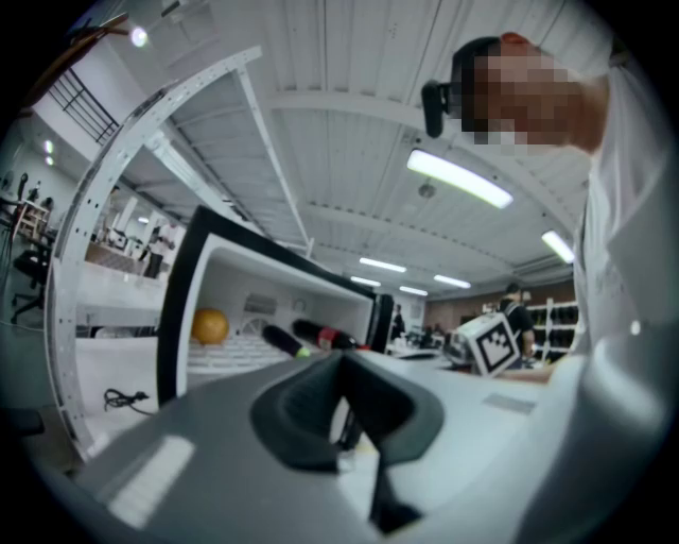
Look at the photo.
Compute the depth of the point at (244, 203) in camera coordinates. (in m) Digits only.
1.25
Give me the difference in range between the point at (442, 321) and the round orange fruit at (211, 325), the first being farther. (in m) Digits only.
5.20
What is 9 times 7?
9 times 7 is 63.
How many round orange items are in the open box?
There is one round orange item in the open box.
Report the depth value at the point at (283, 341). (in m) Digits only.
0.30
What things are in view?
In view are a black-edged open box holding a round orange item, a dark item with a green end and a bottle, plus a black gripper, a metal frame, a cable, ceiling lights and people.
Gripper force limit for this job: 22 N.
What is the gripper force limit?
22 N
What depth would a depth sensor at the camera report for the point at (317, 310) in m? Digits only.
0.50
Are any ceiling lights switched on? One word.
Yes
